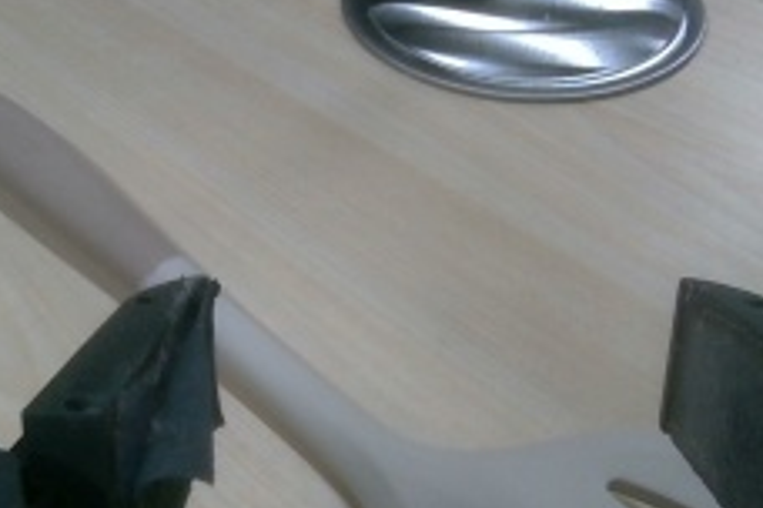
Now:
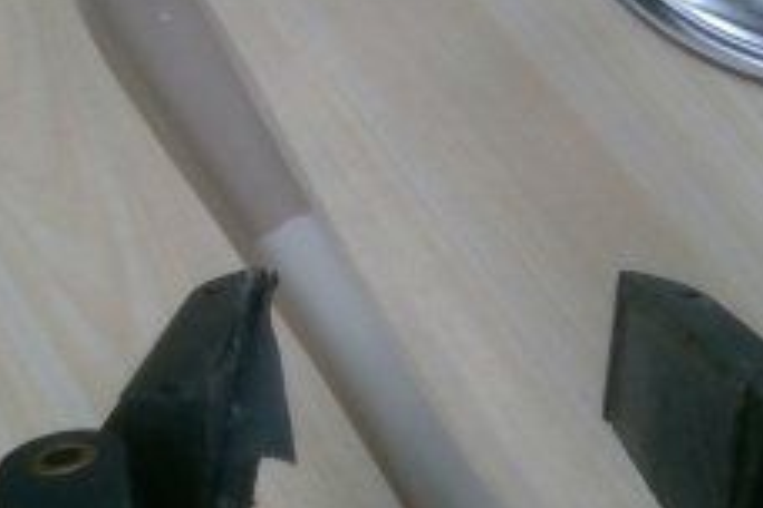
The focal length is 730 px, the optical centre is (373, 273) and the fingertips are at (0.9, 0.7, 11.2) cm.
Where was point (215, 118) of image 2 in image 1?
[87, 212]
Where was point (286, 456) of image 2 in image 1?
[207, 476]
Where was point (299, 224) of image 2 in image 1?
[172, 264]
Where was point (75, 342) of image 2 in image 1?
out of view
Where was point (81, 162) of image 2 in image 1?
out of view
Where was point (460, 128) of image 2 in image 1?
[297, 182]
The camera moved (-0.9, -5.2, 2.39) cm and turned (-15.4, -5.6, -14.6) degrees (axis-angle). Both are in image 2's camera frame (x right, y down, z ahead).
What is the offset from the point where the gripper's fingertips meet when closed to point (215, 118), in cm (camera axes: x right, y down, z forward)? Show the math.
Same point in image 1: (87, 212)
Lens distortion: small
Corrected for the turn = (87, 212) rotated by (15.4, 5.6, 14.6) degrees = (199, -54)
Parallax in y = -54 - 118 = -172 px
Pixels from centre = -54 - 273 = -327 px
Depth = (focal length * move down - pixels from centre * move ahead) / parallax = (730 * (-5.2) - (-327) * 2.39) / (-172) = (-3796 - (-781.53)) / (-172) = -3014.47 / (-172) = 17.5 cm
Right of the camera = (x - centre x) * depth / focal length = (215 - 373) * 17.5 / 730 = -3.8 cm
Down from the camera = (y - centre y) * depth / focal length = (118 - 273) * 17.5 / 730 = -3.7 cm
From the fingertips = (right, down, depth) - fingertips = (-3.8, -3.7, 17.5) - (0.9, 0.7, 11.2) = (-4.7, -4.4, 6.3) cm
Between the fingers? no
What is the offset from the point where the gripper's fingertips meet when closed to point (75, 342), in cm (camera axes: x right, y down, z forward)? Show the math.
Same point in image 1: out of view, so can't triangulate
Depth by eye ≈ 16.0 cm
Right of the camera = (x - centre x) * depth / focal length = (75 - 373) * 16.0 / 730 = -6.5 cm
Down from the camera = (y - centre y) * depth / focal length = (342 - 273) * 16.0 / 730 = 1.5 cm
From the fingertips = (right, down, depth) - fingertips = (-6.5, 1.5, 16.0) - (0.9, 0.7, 11.2) = (-7.4, 0.8, 4.8) cm
Between the fingers? no
